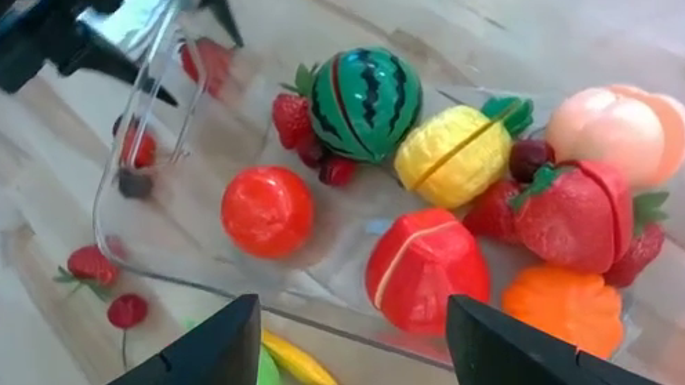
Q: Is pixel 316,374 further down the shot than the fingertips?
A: Yes
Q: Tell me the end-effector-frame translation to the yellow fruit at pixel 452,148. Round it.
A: 5 cm right, then 2 cm up, then 13 cm forward
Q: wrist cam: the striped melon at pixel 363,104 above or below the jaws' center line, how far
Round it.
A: 4 cm up
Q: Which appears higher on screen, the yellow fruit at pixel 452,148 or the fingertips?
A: The yellow fruit at pixel 452,148
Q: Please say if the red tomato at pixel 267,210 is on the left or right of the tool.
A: Left
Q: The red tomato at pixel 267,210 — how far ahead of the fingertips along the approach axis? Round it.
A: 14 cm
